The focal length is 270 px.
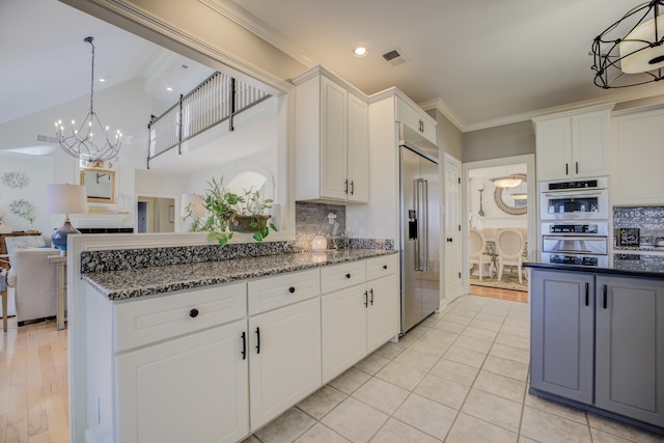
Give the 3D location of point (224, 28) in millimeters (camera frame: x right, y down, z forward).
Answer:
(-764, -1373, 1937)

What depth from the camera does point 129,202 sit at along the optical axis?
538cm

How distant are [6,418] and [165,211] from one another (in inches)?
146

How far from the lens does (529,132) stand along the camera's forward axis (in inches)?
158

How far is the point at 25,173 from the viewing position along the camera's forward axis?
5.73 m

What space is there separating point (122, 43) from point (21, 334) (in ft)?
12.5

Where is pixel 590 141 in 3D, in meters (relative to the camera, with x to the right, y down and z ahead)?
(3.03, -0.94, 3.19)

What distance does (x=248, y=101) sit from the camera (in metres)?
3.55

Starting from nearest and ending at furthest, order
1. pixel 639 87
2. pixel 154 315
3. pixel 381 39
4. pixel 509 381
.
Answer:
pixel 154 315 < pixel 509 381 < pixel 381 39 < pixel 639 87

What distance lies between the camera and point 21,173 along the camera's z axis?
18.7ft

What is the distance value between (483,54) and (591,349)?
2563 mm

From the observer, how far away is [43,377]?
206 cm

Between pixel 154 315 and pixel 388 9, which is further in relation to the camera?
pixel 388 9

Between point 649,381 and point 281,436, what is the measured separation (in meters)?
1.98

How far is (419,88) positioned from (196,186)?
17.5ft

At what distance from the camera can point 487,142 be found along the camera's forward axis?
14.3ft

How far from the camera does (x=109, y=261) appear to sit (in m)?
1.41

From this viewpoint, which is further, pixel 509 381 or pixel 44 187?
pixel 44 187

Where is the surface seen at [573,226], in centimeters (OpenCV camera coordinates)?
(291, 6, 328)

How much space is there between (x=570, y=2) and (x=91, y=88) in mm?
6701

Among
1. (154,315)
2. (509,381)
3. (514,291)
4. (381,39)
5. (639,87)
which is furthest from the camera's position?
(514,291)

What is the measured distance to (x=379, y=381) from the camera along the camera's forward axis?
6.56 feet
